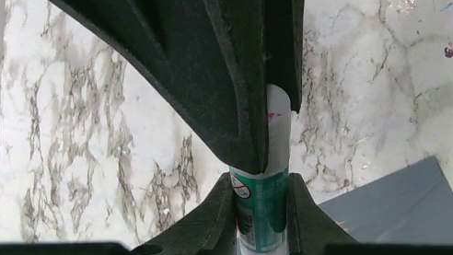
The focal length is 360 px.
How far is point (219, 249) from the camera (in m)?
0.074
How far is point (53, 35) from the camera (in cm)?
45.6
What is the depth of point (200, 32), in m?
0.074
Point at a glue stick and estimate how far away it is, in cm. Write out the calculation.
Position in the image: (261, 193)
Endpoints: (230, 174), (287, 176)
Apparent span = √((287 − 230)² + (176 − 174)²) = 57 px
True span ≈ 1.8 cm
Depth = focal length × true span ÷ apparent span = 360 × 1.8 ÷ 57 = 11.4 cm
